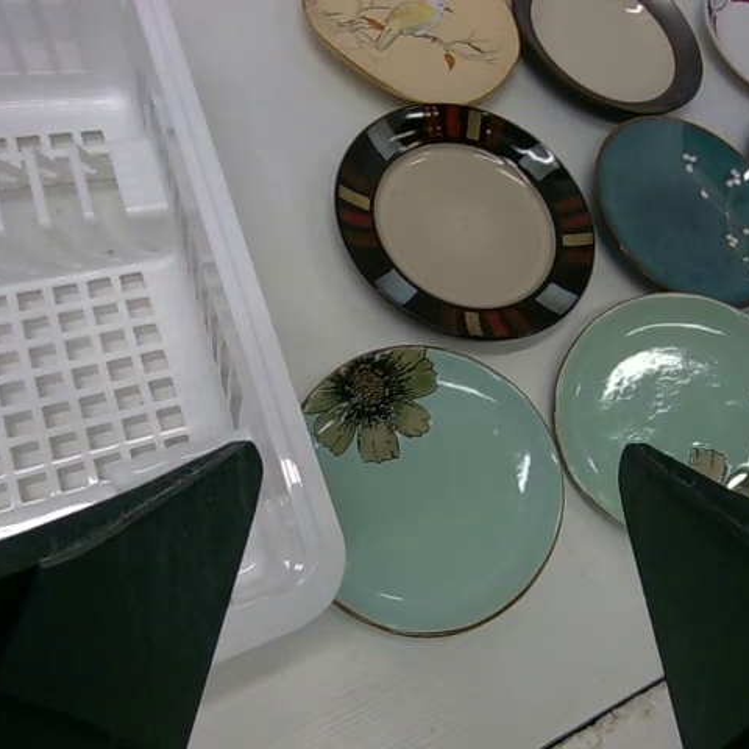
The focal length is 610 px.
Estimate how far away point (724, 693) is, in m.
0.092
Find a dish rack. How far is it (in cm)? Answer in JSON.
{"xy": [127, 354], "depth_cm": 38.9}
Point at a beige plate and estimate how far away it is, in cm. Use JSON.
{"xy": [428, 50], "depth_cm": 55.5}
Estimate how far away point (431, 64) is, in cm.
55.0
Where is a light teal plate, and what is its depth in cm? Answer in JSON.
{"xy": [439, 459], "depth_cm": 43.8}
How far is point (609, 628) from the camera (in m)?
0.440
